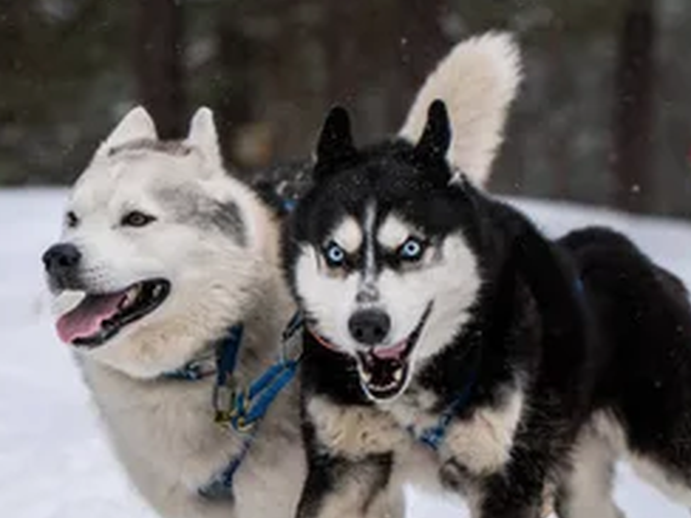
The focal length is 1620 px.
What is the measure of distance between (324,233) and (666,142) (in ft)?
118

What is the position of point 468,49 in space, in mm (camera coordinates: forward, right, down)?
(3738, 283, -479)

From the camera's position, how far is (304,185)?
380cm

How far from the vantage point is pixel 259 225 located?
3616 millimetres

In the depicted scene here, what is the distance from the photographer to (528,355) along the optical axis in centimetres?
318

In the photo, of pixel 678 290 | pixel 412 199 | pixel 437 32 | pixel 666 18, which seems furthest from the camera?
pixel 666 18

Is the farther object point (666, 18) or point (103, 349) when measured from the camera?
point (666, 18)

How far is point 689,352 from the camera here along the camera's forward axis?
3.86m

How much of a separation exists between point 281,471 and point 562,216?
7856mm

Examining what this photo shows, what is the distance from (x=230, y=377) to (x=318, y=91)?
55.4ft

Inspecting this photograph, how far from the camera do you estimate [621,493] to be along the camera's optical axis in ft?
17.3

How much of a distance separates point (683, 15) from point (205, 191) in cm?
3054

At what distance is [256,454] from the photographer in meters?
3.45

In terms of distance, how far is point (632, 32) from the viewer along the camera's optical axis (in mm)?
17600

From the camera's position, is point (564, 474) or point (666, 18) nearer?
point (564, 474)

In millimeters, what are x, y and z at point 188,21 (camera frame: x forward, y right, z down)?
(18087, -1731, -2617)

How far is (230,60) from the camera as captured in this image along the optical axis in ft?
58.7

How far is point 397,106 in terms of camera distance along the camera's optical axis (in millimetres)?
13867

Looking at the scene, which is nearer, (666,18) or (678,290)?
(678,290)

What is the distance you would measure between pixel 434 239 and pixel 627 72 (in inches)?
585

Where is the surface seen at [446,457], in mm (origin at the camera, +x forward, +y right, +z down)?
(3154, 197, 388)

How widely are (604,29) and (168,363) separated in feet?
48.8

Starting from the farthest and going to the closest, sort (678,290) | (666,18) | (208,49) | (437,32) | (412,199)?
(666,18), (208,49), (437,32), (678,290), (412,199)
